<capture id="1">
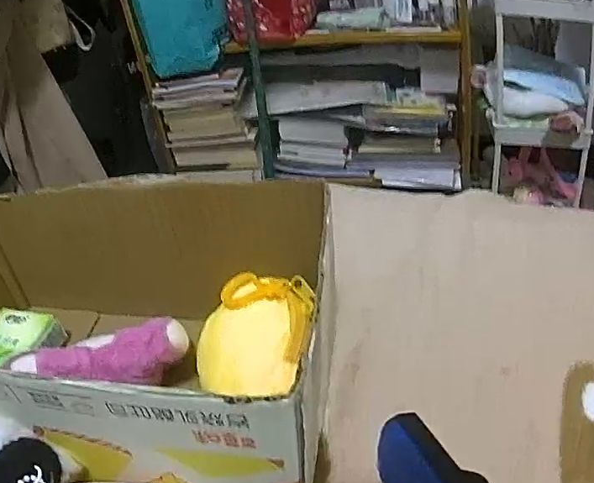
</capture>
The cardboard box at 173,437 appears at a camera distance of 0.189 meters.
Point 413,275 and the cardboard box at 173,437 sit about 0.244 meters from each other.
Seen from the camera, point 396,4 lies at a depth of 0.977 meters.
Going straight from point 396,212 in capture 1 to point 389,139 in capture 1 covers 0.683 meters.
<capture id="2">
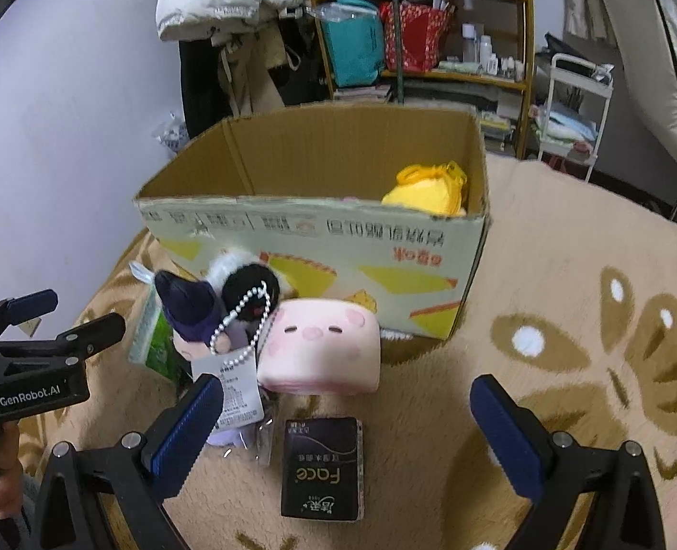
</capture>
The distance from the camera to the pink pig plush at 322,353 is 0.158 meters.
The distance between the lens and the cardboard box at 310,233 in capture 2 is 0.151 meters.
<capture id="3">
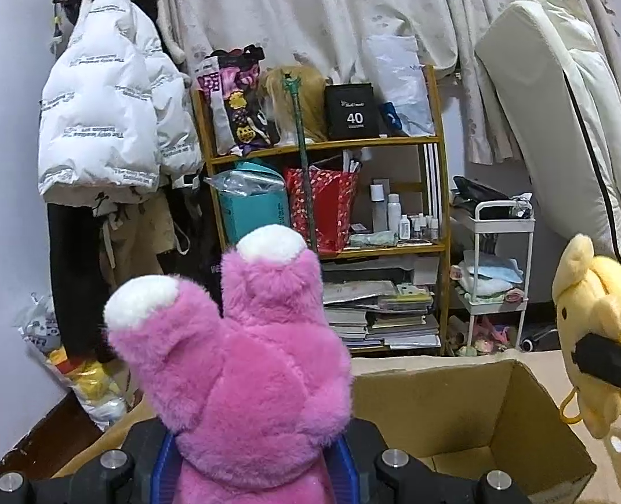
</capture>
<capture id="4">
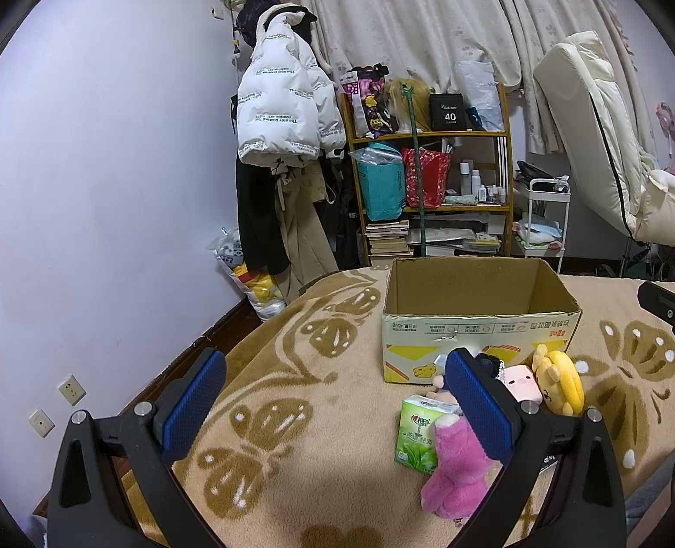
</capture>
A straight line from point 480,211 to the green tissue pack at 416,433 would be 1.109 meters long.
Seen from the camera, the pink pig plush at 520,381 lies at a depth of 0.225 meters.
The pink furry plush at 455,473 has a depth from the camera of 0.155 meters.
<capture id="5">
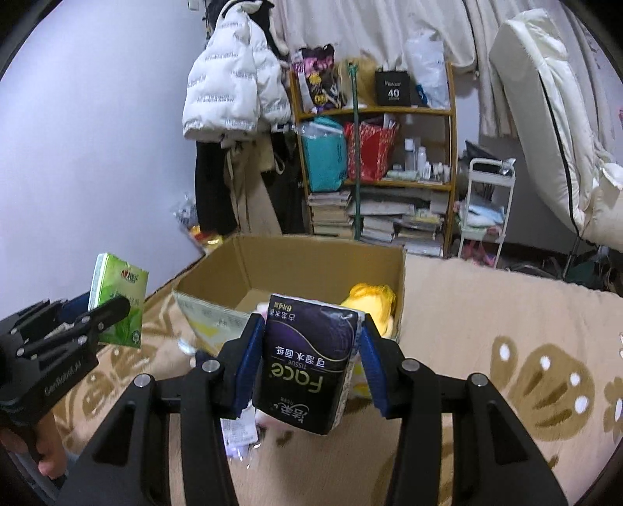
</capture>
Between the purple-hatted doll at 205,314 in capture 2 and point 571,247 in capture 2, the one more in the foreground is the purple-hatted doll at 205,314 in capture 2.
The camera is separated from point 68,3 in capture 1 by 1.003 meters.
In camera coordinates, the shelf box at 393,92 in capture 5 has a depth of 0.755 meters.
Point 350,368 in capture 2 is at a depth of 0.158 meters.
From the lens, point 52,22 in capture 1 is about 0.957 meters away.
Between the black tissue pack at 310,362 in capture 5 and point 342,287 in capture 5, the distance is 0.234 meters.
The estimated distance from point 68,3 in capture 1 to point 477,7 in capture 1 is 0.868 meters.
